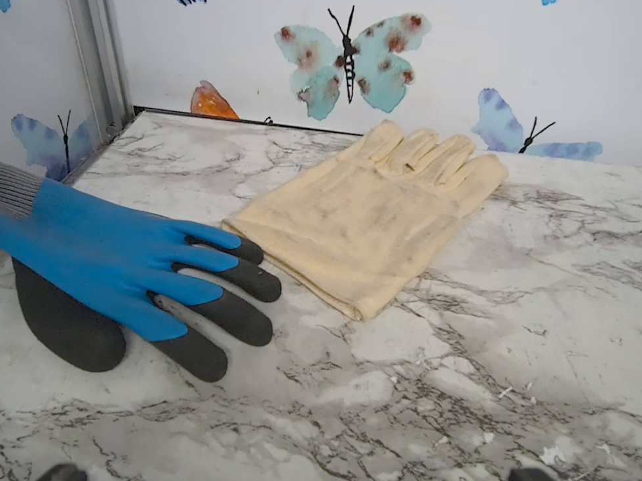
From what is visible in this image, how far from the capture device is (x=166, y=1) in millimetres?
446

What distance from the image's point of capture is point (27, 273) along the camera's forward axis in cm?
25.0

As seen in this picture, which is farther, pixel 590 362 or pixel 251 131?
pixel 251 131

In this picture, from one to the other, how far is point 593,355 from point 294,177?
240 mm

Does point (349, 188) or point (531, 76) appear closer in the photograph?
point (349, 188)

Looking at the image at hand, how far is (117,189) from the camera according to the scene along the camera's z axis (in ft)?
1.169

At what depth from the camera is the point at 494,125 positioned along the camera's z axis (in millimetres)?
481

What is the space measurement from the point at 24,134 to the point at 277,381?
35.8cm

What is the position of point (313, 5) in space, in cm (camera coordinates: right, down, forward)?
(-0.8, -21.9, 43.7)

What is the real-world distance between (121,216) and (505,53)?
384 mm

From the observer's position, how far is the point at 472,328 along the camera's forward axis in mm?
278

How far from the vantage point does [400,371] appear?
251 millimetres

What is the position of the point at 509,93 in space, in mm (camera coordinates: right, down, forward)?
(191, -141, 462)

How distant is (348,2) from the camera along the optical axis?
1.418 feet

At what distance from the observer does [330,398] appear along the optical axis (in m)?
0.234

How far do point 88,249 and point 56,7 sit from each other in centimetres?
30.2

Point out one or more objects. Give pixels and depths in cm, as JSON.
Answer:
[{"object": "blue glove", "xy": [102, 259], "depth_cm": 25.8}, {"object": "beige glove", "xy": [375, 205], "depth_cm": 35.8}]

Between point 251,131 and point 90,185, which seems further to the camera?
point 251,131
